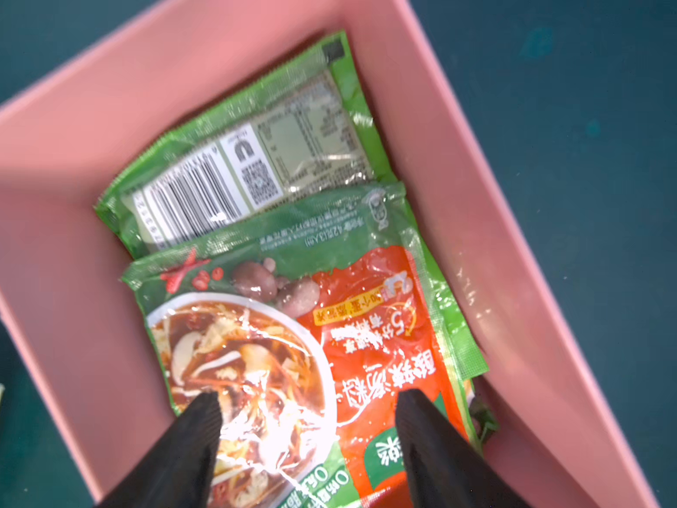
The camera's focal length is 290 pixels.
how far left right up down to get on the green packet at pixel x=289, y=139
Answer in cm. left by 1, then up by 7
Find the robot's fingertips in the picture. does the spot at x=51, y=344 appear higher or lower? higher
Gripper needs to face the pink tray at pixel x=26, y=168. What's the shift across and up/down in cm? left by 11, then up by 6
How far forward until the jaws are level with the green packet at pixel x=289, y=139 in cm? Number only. 8
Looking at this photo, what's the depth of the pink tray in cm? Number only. 11
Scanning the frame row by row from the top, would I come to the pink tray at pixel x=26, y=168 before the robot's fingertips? yes
